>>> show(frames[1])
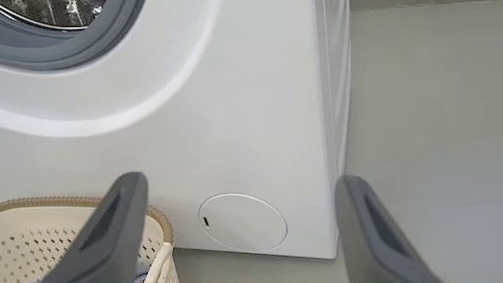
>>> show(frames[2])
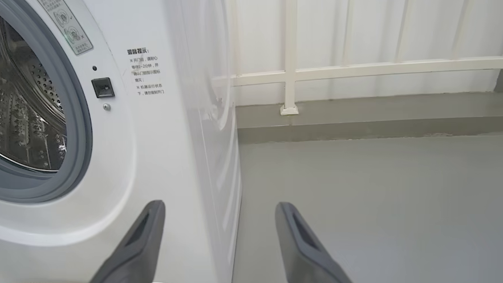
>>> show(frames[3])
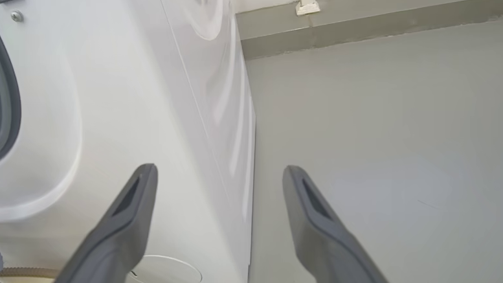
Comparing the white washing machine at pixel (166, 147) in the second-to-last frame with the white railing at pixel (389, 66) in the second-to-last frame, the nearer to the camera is the white washing machine.
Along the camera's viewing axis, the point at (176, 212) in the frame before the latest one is fourteen inches out.
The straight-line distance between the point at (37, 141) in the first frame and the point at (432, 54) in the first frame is twenty-eight inches.
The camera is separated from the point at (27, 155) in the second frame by twenty-two inches.
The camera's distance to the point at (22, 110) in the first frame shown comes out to twenty-one inches.
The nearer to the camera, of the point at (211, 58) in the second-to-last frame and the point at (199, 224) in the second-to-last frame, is the point at (199, 224) in the second-to-last frame.
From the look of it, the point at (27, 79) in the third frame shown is ten inches from the camera.
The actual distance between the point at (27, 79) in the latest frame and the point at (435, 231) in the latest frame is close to twenty-two inches.
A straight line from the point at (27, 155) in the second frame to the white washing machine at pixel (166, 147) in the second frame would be nineteen inches long.
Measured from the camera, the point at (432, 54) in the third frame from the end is thirty-six inches away.
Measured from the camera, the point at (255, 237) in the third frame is twenty-one inches away.
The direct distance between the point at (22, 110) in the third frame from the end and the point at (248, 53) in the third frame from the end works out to twelve inches.
